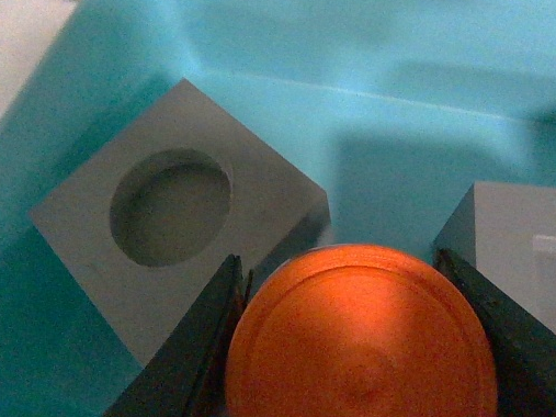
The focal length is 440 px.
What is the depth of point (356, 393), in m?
0.073
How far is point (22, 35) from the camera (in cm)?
35.1
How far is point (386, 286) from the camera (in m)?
0.077
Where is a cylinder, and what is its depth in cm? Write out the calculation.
Pixel: (363, 335)
Endpoints: (234, 333), (485, 333)
Size in pixels = 485 − 234 = 251 px
Physical size ≈ 4.4 cm
Depth = focal length × physical size / size in pixels = 440 × 4.4 / 251 = 7.7 cm
